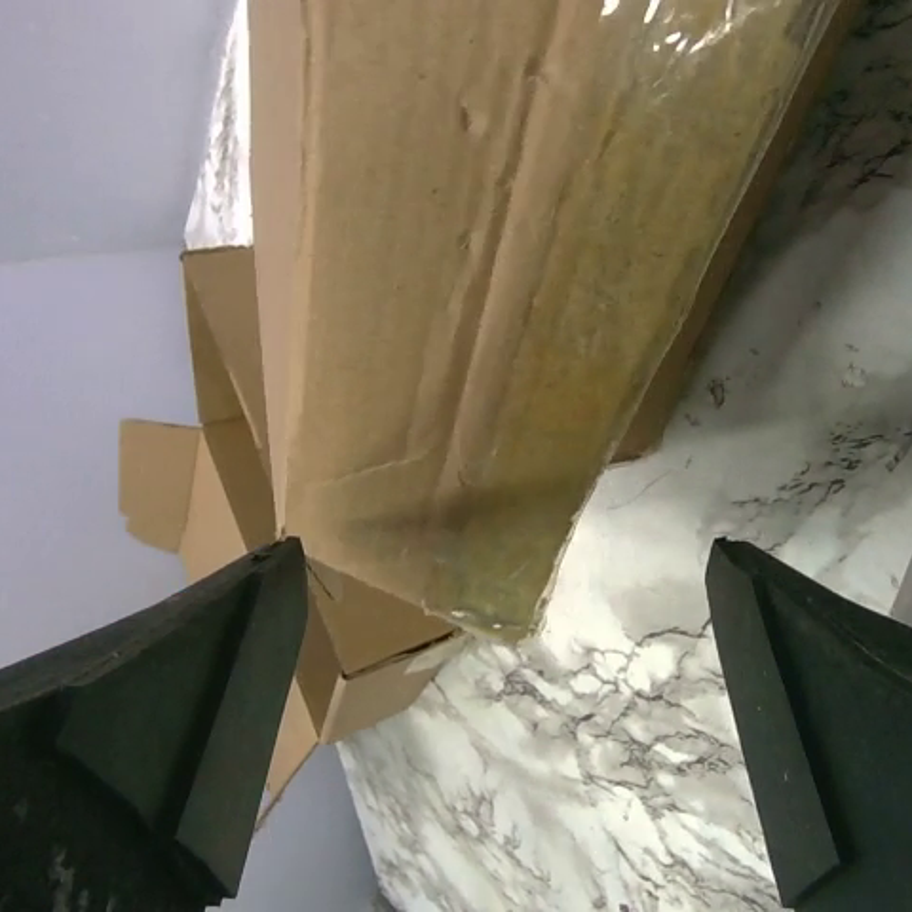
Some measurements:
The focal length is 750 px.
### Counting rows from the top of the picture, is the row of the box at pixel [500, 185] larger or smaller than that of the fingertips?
smaller

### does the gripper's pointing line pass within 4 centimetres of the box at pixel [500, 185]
no

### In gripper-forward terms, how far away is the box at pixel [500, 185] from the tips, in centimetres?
1.3 centimetres

